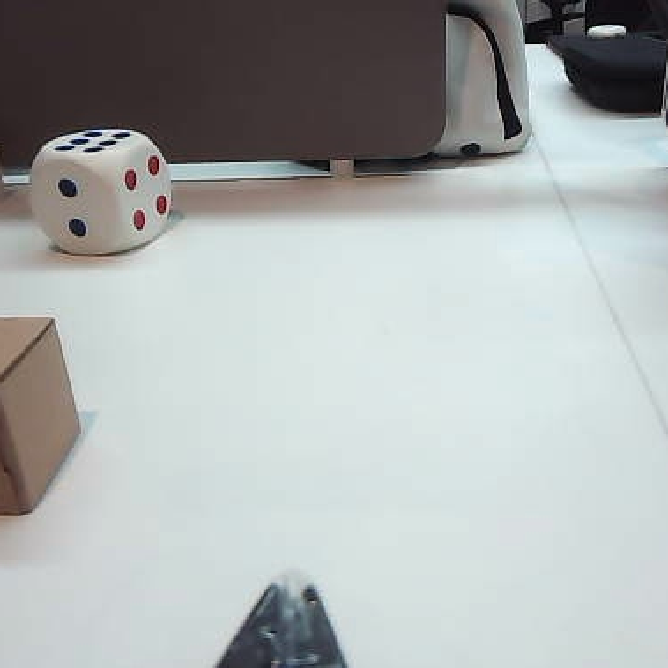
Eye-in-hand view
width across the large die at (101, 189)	4 in
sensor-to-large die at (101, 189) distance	24 in
